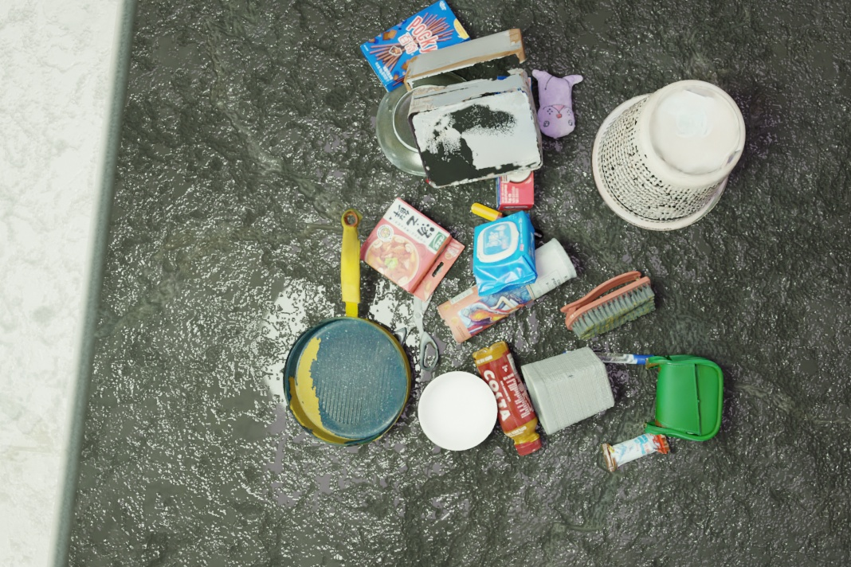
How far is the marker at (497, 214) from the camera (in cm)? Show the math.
Edges: (470, 206), (541, 234)
Real size parallel to the image plane ≈ 12.2 cm
Size in pixels = √((541 − 470)² + (234 − 206)²) = 76 px
Focal length ≈ 730 px
Depth = focal length × real size ÷ size in pixels = 730 × 12.2 ÷ 76 = 117.2 cm
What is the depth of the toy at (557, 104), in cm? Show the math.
Edges: (557, 76), (557, 138)
Real size parallel to the image plane ≈ 9.9 cm
Size in pixels = 138 − 76 = 62 px
Depth = focal length × real size ÷ size in pixels = 730 × 9.9 ÷ 62 = 116.6 cm
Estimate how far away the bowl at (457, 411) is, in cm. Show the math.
Edges: (417, 411), (497, 411)
Real size parallel to the image plane ≈ 12.4 cm
Size in pixels = 497 − 417 = 80 px
Depth = focal length × real size ÷ size in pixels = 730 × 12.4 ÷ 80 = 113.2 cm
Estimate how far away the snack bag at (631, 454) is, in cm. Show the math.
Edges: (604, 458), (667, 439)
Real size parallel to the image plane ≈ 10.4 cm
Size in pixels = √((667 − 604)² + (458 − 439)²) = 66 px
Depth = focal length × real size ÷ size in pixels = 730 × 10.4 ÷ 66 = 115.0 cm
